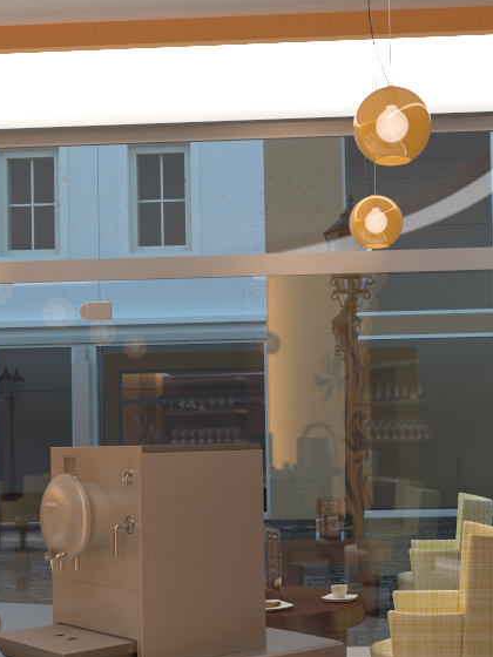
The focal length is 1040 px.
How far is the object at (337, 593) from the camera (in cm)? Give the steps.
Endpoints: (321, 596), (358, 596)
Real size ~ 17.3 cm
Apparent size = 358 - 321 = 37 px
Depth = focal length * real size / apparent size = 1040 * 17.3 / 37 = 486.3 cm
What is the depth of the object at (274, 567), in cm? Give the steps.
Endpoints: (273, 527), (273, 598)
Real size ~ 34.2 cm
Apparent size = 598 - 527 = 71 px
Depth = focal length * real size / apparent size = 1040 * 34.2 / 71 = 501.0 cm
